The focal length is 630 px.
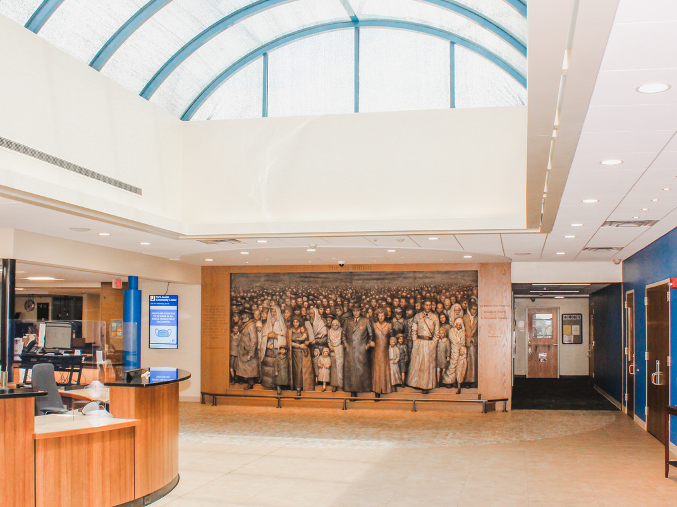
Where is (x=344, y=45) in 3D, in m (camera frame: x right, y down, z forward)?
(0.09, -3.43, 10.46)

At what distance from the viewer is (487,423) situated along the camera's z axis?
10908 mm

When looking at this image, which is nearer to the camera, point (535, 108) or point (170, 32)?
point (535, 108)

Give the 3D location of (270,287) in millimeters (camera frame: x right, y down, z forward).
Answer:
(-1469, 737, 13390)

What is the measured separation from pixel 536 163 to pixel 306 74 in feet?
20.5

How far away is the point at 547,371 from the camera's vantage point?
68.6 feet

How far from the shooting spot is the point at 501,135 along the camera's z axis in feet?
28.8

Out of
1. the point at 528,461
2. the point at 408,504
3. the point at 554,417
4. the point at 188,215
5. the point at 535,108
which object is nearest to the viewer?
the point at 535,108

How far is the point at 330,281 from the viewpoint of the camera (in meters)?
13.2

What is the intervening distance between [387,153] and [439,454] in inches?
167

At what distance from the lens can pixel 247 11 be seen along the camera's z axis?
9.74 meters

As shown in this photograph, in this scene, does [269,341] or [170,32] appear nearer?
[170,32]

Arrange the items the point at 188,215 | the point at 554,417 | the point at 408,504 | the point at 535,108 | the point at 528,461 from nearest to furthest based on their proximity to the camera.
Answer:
1. the point at 535,108
2. the point at 408,504
3. the point at 528,461
4. the point at 188,215
5. the point at 554,417

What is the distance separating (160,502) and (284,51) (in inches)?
295

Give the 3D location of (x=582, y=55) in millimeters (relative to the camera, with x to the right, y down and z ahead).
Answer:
(1142, -925, 3013)

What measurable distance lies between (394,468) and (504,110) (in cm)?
505

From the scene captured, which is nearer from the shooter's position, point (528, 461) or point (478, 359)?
point (528, 461)

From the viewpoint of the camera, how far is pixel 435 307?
1282cm

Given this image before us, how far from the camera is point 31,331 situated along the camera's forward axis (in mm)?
7288

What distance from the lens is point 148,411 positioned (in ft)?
19.2

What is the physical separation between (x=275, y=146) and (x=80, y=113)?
287cm

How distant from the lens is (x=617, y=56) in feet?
10.0

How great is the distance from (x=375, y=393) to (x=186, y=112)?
662cm
